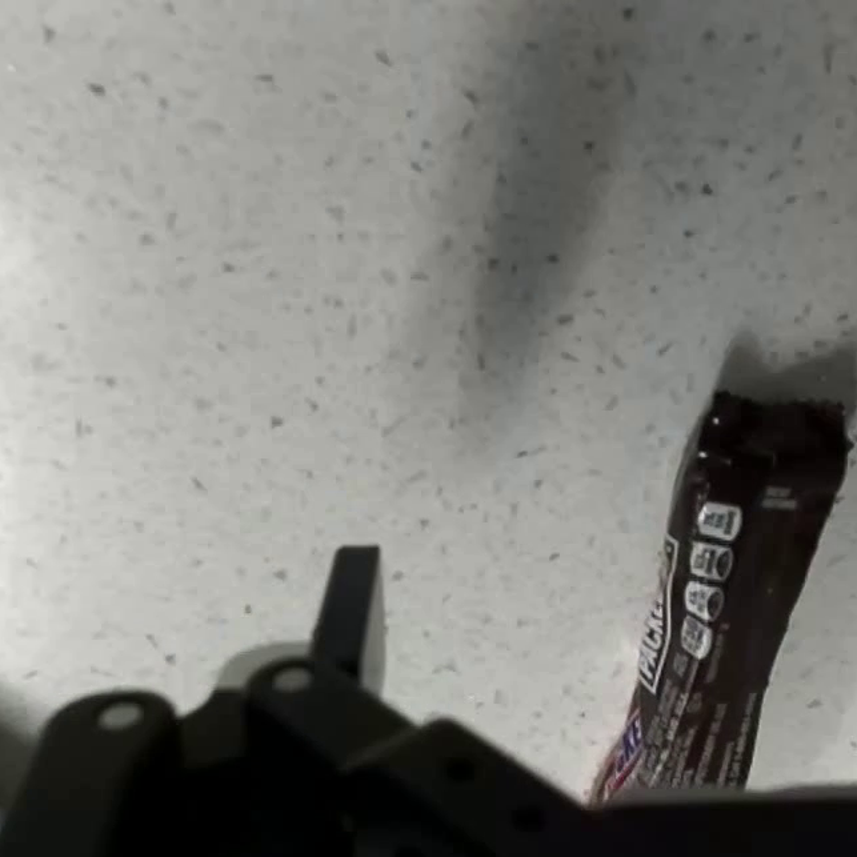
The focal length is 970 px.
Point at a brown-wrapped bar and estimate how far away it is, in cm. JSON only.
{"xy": [769, 448], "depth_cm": 19.1}
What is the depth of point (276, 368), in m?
0.194
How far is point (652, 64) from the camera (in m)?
0.177
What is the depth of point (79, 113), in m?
0.172
